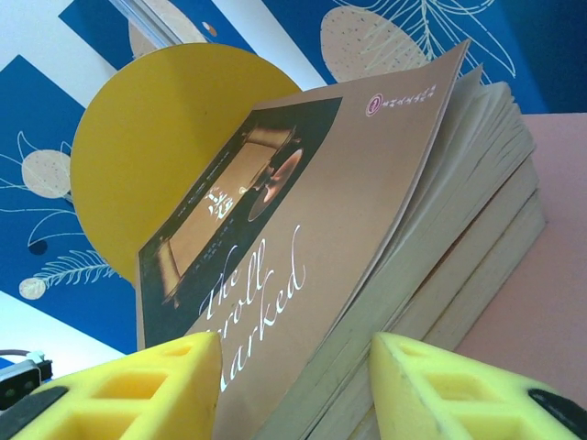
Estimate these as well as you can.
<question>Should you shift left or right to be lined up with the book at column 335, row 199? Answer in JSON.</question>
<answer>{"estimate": "right"}</answer>
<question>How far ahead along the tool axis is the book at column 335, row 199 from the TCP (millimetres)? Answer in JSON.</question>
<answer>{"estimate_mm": 31}</answer>
